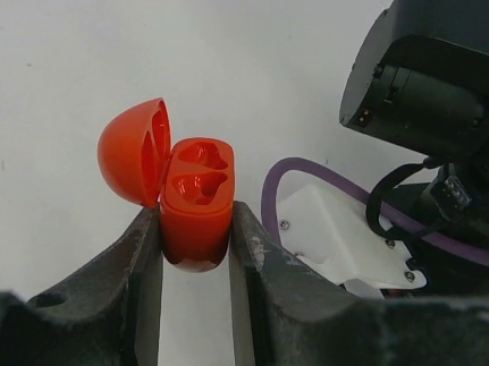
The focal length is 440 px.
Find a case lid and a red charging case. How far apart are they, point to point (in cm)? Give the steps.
Case lid: pixel (134, 144), depth ≈ 11.8 cm
Red charging case: pixel (190, 175), depth ≈ 12.7 cm
Gap across the image ≈ 1.7 cm
Depth gap = 12.7 − 11.8 = 0.9 cm
Distance = √(gap across the image² + depth gap²) = √(1.7² + 0.9²) = 1.9 cm
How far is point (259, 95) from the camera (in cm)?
44.0
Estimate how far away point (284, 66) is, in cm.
45.9
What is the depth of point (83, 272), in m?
0.09
